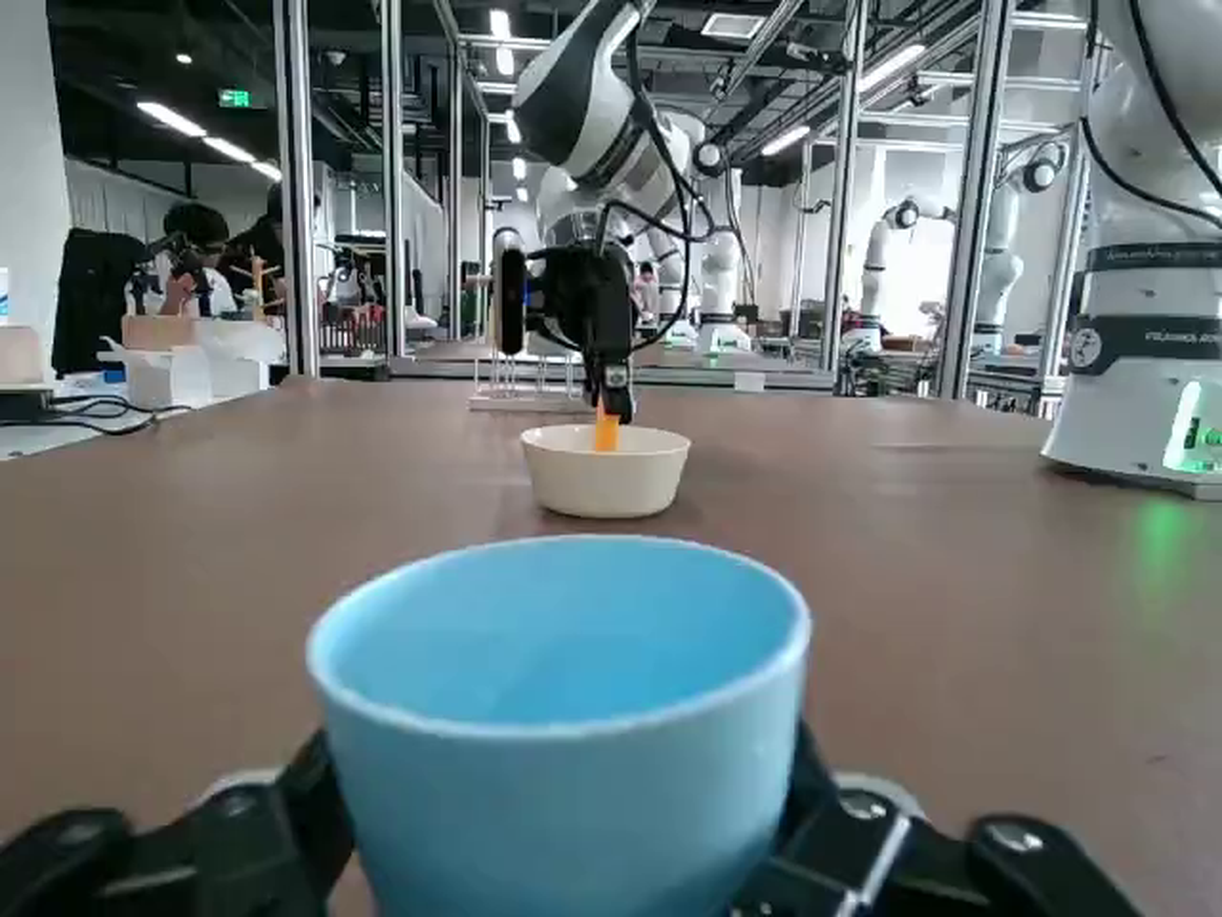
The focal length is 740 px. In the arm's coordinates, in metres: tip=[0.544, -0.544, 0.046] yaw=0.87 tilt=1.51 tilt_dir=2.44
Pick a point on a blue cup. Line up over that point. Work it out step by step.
Blue cup: pixel (562, 801)
Where the gripper would land: (575, 709)
Offset right in the picture ≈ 0.003 m
Offset up in the picture ≈ -0.070 m
Picture right, in the arm's axes = (cos(yaw), sin(yaw)) = (cos(0.87), sin(0.87)) = (0.645, 0.764)
Picture up, in the arm's axes = (-sin(yaw), cos(yaw)) = (-0.764, 0.645)
Move = offset right * picture right + offset up * picture up = 0.003 * (0.645, 0.764) + (-0.070) * (-0.764, 0.645) = (0.055, -0.043) m
Target = tip + move = (0.544, -0.544) + (0.055, -0.043) = (0.599, -0.587) m
Distance to move = sqrt(0.055^2 + (-0.043)^2) = 0.070 m
Lined up already (within 0.02 m)? 0.070 >= 0.02, so no
